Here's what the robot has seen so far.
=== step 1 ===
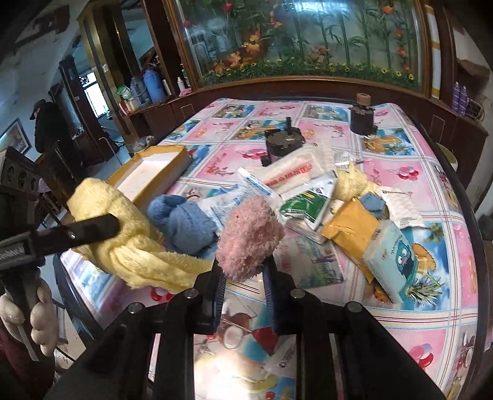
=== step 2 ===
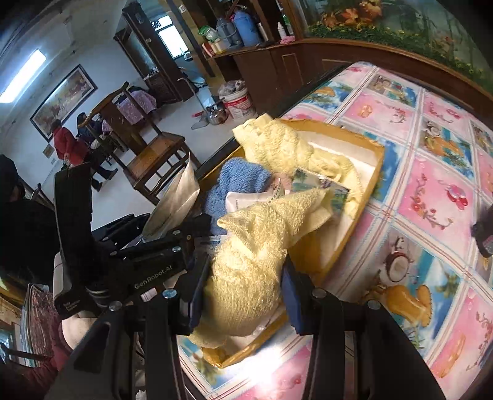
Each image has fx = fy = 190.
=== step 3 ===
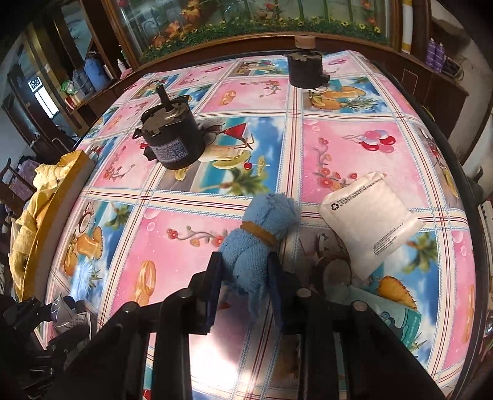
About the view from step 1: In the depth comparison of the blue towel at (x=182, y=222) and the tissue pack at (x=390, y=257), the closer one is the tissue pack.
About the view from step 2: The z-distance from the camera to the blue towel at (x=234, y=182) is 20.2 centimeters.
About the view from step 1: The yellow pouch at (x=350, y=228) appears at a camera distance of 16.3 centimeters.
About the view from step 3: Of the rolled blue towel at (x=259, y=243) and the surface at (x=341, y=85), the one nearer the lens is the rolled blue towel at (x=259, y=243).
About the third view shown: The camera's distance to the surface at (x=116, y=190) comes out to 21.1 centimeters.
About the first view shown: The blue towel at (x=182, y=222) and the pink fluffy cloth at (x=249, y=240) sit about 12.9 centimeters from each other.
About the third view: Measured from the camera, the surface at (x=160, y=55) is 92.1 centimeters away.
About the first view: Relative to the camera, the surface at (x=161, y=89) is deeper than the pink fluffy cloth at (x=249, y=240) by 131.1 centimeters.
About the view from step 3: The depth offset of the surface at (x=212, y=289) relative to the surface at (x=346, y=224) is -3.9 centimeters.
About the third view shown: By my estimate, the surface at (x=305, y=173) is 16.7 centimeters from the camera.
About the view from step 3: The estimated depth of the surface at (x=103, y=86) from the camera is 102.4 centimeters.
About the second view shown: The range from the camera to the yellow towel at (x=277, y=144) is 21.9 centimeters.
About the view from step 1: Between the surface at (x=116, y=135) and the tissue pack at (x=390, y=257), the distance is 457.2 centimeters.
